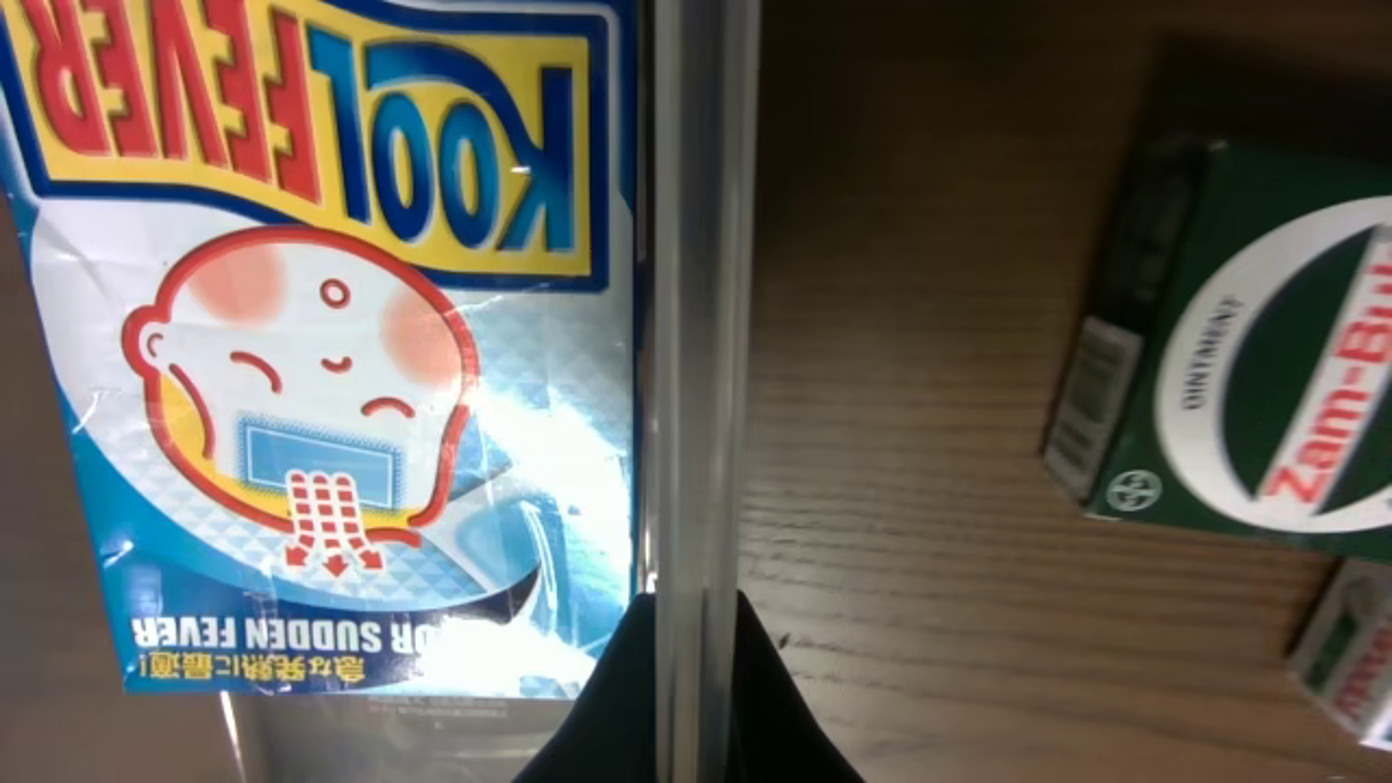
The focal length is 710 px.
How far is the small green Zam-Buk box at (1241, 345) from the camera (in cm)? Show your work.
Physical size ≈ 6.1 cm
Edge pixels: (1213, 529), (1272, 151)
Apparent size = √((1272 - 1213)² + (529 - 151)²) = 383 px
Depth = focal length × physical size / apparent size = 710 × 6.1 / 383 = 11.3 cm
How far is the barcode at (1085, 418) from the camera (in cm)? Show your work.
Physical size ≈ 3.0 cm
Edge pixels: (1065, 483), (1114, 327)
Apparent size = √((1114 - 1065)² + (483 - 327)²) = 164 px
Depth = focal length × physical size / apparent size = 710 × 3.0 / 164 = 13.0 cm
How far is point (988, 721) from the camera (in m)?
0.168
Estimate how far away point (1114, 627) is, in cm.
15.7
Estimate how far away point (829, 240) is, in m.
0.137
